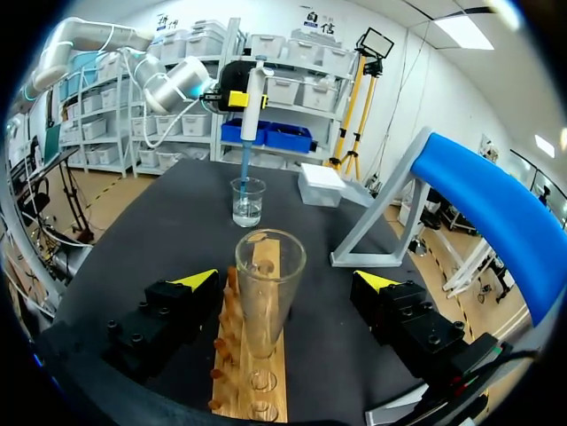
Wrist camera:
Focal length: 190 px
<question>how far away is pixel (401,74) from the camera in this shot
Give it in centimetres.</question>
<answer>Depth: 164.2cm.</answer>
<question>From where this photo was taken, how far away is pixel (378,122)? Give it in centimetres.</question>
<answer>204.5cm or so.</answer>
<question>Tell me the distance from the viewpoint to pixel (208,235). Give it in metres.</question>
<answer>About 0.328m from the camera.</answer>
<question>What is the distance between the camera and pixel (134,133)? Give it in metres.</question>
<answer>The depth is 1.502m.</answer>
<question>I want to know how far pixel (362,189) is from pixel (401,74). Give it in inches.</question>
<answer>Somewhere around 93.9in.</answer>
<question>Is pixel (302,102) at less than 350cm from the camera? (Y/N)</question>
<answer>Y</answer>
